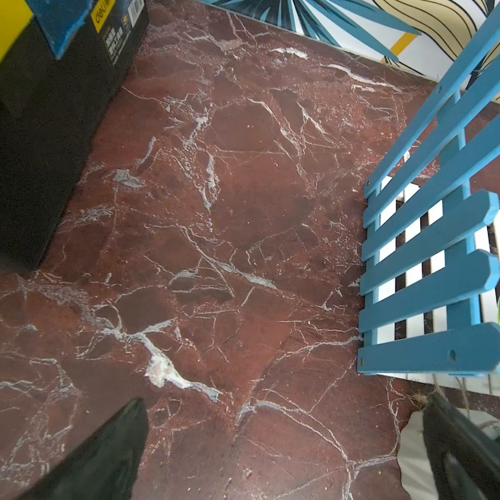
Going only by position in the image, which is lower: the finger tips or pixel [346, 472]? pixel [346, 472]
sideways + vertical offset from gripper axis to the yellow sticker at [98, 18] 6.8 in left and 5.9 in up
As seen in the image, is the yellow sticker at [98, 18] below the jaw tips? no
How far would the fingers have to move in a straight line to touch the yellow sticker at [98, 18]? ~13.6 in
